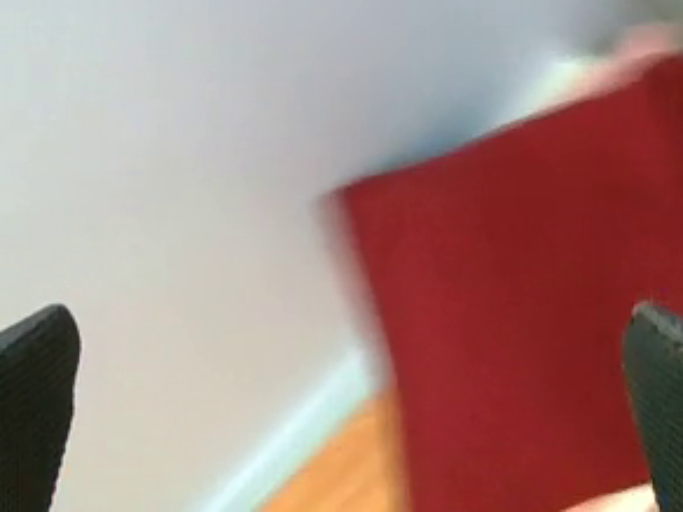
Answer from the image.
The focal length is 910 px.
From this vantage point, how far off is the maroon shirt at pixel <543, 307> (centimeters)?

Roughly 48.6 centimeters.

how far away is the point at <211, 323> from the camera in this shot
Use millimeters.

599 millimeters or so.

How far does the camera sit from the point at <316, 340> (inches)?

About 25.9 inches from the camera.

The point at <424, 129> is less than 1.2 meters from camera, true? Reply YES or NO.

YES

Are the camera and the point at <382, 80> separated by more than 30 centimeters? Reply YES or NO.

YES

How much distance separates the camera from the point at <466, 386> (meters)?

I'd estimate 0.504 meters.

